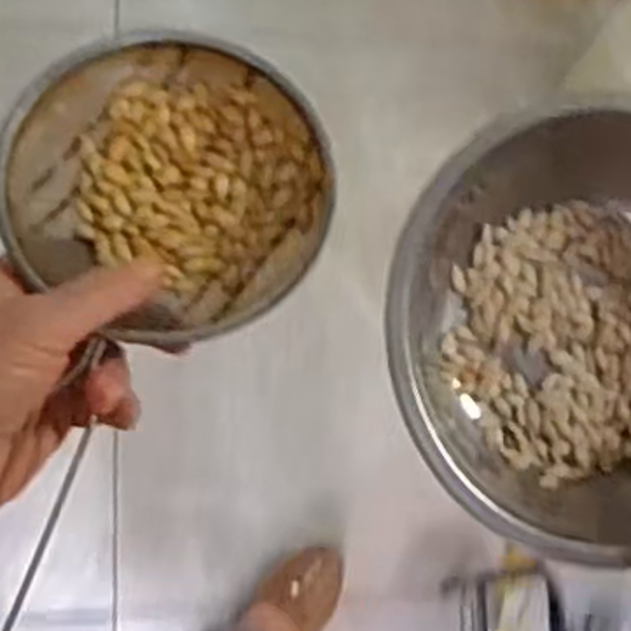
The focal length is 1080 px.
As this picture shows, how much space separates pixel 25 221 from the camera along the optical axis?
1.450 feet

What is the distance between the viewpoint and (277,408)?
134.0cm

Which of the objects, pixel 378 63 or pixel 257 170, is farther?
pixel 378 63

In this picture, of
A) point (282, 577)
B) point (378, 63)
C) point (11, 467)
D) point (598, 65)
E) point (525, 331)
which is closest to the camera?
point (11, 467)

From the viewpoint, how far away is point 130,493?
131.0 cm

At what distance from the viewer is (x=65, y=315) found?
40.4cm

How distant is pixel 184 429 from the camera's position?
1.33m

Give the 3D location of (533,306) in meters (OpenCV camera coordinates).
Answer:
(0.095, -0.004, 0.461)

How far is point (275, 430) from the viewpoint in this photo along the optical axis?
1.33 meters

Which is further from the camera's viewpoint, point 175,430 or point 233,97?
point 175,430

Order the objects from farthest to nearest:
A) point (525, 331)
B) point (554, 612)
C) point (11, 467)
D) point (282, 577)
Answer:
point (282, 577) > point (554, 612) > point (525, 331) > point (11, 467)

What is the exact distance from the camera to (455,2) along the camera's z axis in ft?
5.60

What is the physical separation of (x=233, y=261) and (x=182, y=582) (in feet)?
2.99

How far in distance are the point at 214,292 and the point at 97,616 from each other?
3.015 ft

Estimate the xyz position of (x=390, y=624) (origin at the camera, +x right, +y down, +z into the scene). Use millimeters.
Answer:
(90, 369, 1287)

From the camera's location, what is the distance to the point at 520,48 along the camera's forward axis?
64.83 inches

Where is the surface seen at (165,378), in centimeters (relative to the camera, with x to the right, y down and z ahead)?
(-18.2, 7.6, 132.5)

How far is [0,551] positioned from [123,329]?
37.21 inches

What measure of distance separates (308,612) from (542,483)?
2.789ft

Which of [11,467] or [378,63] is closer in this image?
[11,467]

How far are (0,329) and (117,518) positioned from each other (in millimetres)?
940

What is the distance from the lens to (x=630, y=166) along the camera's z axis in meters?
0.46

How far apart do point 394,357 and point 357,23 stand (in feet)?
4.66
